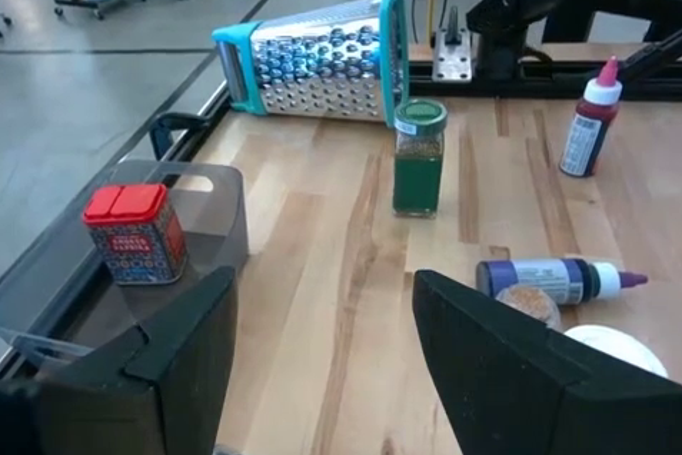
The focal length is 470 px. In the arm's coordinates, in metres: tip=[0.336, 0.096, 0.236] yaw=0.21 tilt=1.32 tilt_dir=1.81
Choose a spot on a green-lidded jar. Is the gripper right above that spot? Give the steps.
Green-lidded jar: at (421, 115)
Where the gripper would land: below the picture
Gap right in the picture: about 0.096 m
Gap up in the picture: about 0.291 m
Picture right, in the arm's axes = (cos(yaw), sin(yaw)) = (cos(0.21), sin(0.21)) = (0.978, 0.208)
Picture up, in the arm's axes = (-sin(yaw), cos(yaw)) = (-0.208, 0.978)
Move = gap right * picture right + gap up * picture up = 0.096 * (0.978, 0.208) + 0.291 * (-0.208, 0.978) = (0.033, 0.305) m
Goal = tip + move = (0.336, 0.096) + (0.033, 0.305) = (0.369, 0.401) m
Length of the move = sqrt(0.033^2 + 0.305^2) = 0.307 m
Lined up (within 0.02 m)? 0.307 >= 0.02, so no
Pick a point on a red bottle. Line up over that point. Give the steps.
Red bottle: at (596, 108)
Where the gripper would land: below the picture
Gap right in the picture: about 0.266 m
Gap up in the picture: about 0.324 m
Picture right, in the arm's axes = (cos(yaw), sin(yaw)) = (cos(0.21), sin(0.21)) = (0.978, 0.208)
Picture up, in the arm's axes = (-sin(yaw), cos(yaw)) = (-0.208, 0.978)
Move = gap right * picture right + gap up * picture up = 0.266 * (0.978, 0.208) + 0.324 * (-0.208, 0.978) = (0.193, 0.372) m
Goal = tip + move = (0.336, 0.096) + (0.193, 0.372) = (0.529, 0.468) m
Length of the move = sqrt(0.193^2 + 0.372^2) = 0.419 m
Lined up before the move (within 0.02 m)? 0.419 >= 0.02, so no
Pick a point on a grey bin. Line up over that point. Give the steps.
Grey bin: at (59, 309)
Where the gripper would land: below the picture
Gap right in the picture: about -0.222 m
Gap up in the picture: about 0.187 m
Picture right, in the arm's axes = (cos(yaw), sin(yaw)) = (cos(0.21), sin(0.21)) = (0.978, 0.208)
Picture up, in the arm's axes = (-sin(yaw), cos(yaw)) = (-0.208, 0.978)
Move = gap right * picture right + gap up * picture up = -0.222 * (0.978, 0.208) + 0.187 * (-0.208, 0.978) = (-0.256, 0.137) m
Goal = tip + move = (0.336, 0.096) + (-0.256, 0.137) = (0.080, 0.233) m
Length of the move = sqrt((-0.256)^2 + 0.137^2) = 0.290 m
Lined up before the move (within 0.02 m)? 0.290 >= 0.02, so no
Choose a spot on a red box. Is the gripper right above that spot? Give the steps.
Red box: at (129, 215)
Where the gripper would land: below the picture
Gap right in the picture: about -0.151 m
Gap up in the picture: about 0.225 m
Picture right, in the arm's axes = (cos(yaw), sin(yaw)) = (cos(0.21), sin(0.21)) = (0.978, 0.208)
Picture up, in the arm's axes = (-sin(yaw), cos(yaw)) = (-0.208, 0.978)
Move = gap right * picture right + gap up * picture up = -0.151 * (0.978, 0.208) + 0.225 * (-0.208, 0.978) = (-0.194, 0.189) m
Goal = tip + move = (0.336, 0.096) + (-0.194, 0.189) = (0.142, 0.285) m
Length of the move = sqrt((-0.194)^2 + 0.189^2) = 0.271 m
Lined up (within 0.02 m)? 0.271 >= 0.02, so no
